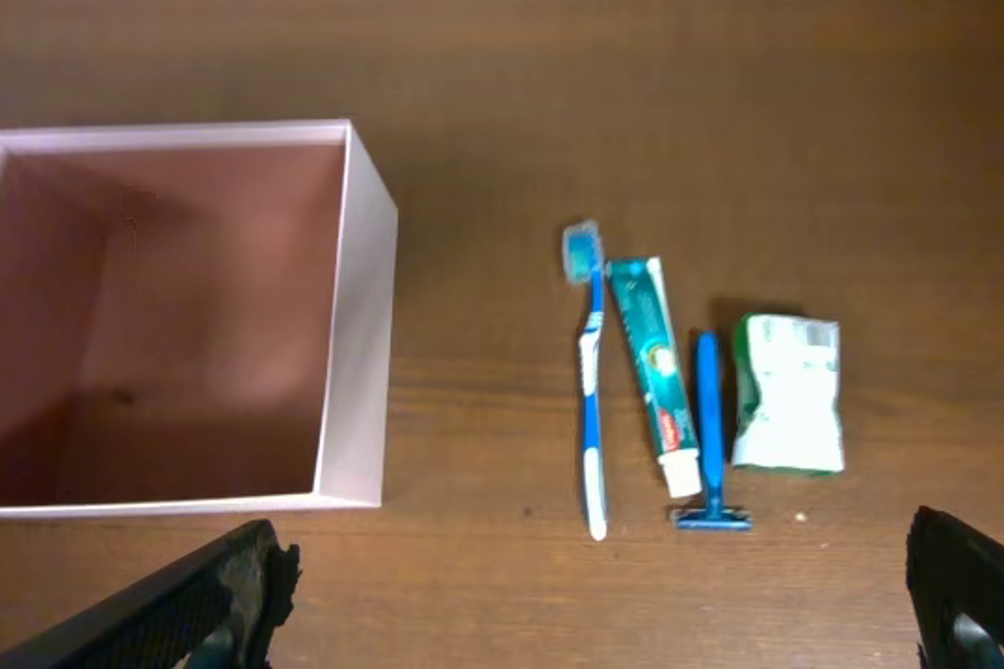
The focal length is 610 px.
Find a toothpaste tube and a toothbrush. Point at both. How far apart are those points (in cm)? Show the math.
Toothpaste tube: pixel (636, 275), depth ≈ 37.5 cm
Toothbrush: pixel (582, 240), depth ≈ 38.3 cm
Offset in the image plane ≈ 4.1 cm
Depth offset = 38.3 - 37.5 = 0.8 cm
Total distance = √(offset in the image plane² + depth offset²) = √(4.1² + 0.8²) = 4.2 cm
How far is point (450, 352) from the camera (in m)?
0.37
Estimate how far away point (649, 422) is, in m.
0.36
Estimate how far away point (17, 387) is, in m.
0.33
